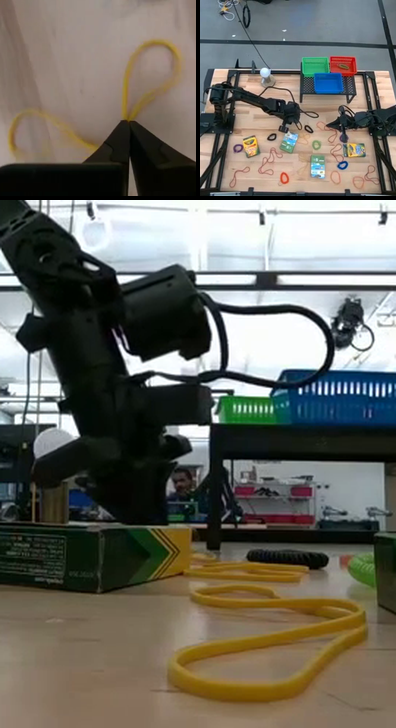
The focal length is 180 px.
Q: Which sits in front relative to the camera, pixel column 168, row 68 or pixel column 142, row 163?
A: Should be pixel column 142, row 163.
Q: What distance separates pixel column 168, row 68 from pixel column 90, row 86? A rough figure will do.
A: Close to 0.05m.
Q: I'd like to know how much farther pixel column 25, row 69 is than pixel column 136, row 136 from where the camera is. A rough figure will do.
A: Depth difference is 0.05m.
Q: From the camera, how far is pixel column 195, row 153? A rough figure will do.
A: Around 0.10m.
Q: If you measured straight from pixel column 195, row 153 to pixel column 136, row 136 with a ruler, what would you get? A rough figure will do.
A: Close to 0.05m.
Q: How far off is pixel column 91, row 64 from whoever took this picture? A rough figure will do.
A: Pixel column 91, row 64 sits about 0.11m away.
